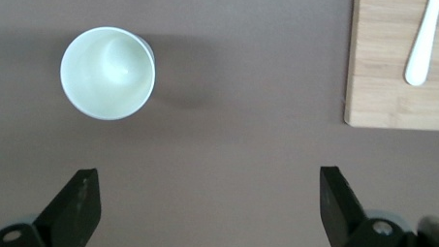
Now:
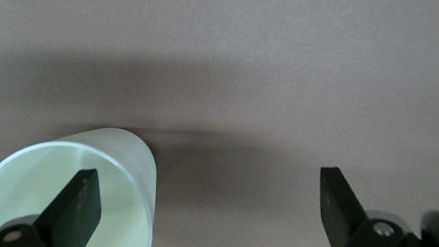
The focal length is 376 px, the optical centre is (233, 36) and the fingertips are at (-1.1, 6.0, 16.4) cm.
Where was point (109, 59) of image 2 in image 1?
out of view
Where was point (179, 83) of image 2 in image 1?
[166, 7]
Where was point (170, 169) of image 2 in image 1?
[161, 58]
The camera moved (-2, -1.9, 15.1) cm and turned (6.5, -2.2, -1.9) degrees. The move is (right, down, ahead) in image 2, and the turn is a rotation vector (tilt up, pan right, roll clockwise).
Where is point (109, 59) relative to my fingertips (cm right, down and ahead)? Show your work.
Match in image 1: out of view, so can't triangulate
Depth by eye: about 23.5 cm
Right of the camera = (x - centre x) * depth / focal length = (109 - 233) * 23.5 / 376 = -7.8 cm
Down from the camera = (y - centre y) * depth / focal length = (59 - 36) * 23.5 / 376 = 1.4 cm
Offset = (right, down, depth) - fingertips = (-7.8, 1.4, 23.5) - (-1.1, 6.0, 16.4) = (-6.7, -4.6, 7.1) cm
Between the fingers? no
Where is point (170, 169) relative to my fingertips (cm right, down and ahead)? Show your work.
Match in image 1: (161, 58)
Lens distortion: small
Corrected for the turn = (161, 58) rotated by (-6.5, 2.2, 1.9) degrees = (174, 99)
Disparity in y = 99 - 169 = -70 px
Pixels from centre = 99 - 36 = 63 px
Depth = (focal length * move down - pixels from centre * move ahead) / disparity = (376 * (-1.9) - 63 * 15.1) / (-70) = (-714.4 - 951.3) / (-70) = -1665.7 / (-70) = 23.8 cm
Right of the camera = (x - centre x) * depth / focal length = (170 - 233) * 23.8 / 376 = -4.0 cm
Down from the camera = (y - centre y) * depth / focal length = (169 - 36) * 23.8 / 376 = 8.4 cm
Offset = (right, down, depth) - fingertips = (-4.0, 8.4, 23.8) - (-1.1, 6.0, 16.4) = (-2.9, 2.4, 7.4) cm
Between the fingers? no
